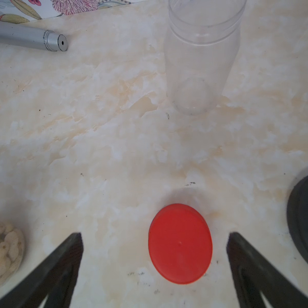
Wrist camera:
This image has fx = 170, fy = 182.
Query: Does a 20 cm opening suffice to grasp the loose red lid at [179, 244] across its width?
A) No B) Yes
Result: B
